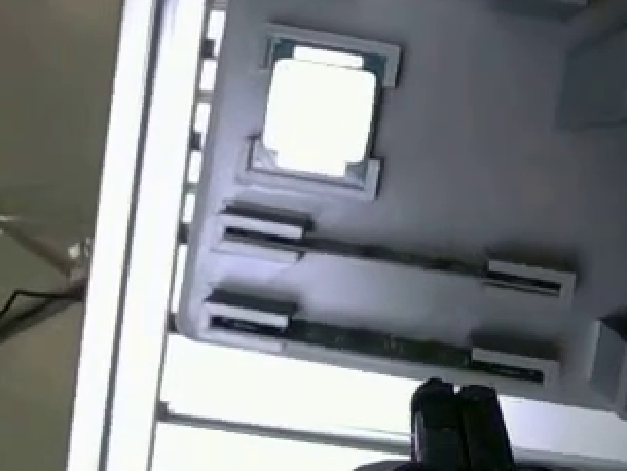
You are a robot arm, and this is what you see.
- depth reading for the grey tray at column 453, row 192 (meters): 0.33
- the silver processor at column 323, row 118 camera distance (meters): 0.32
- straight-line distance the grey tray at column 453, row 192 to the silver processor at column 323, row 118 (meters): 0.06
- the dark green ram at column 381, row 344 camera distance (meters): 0.34
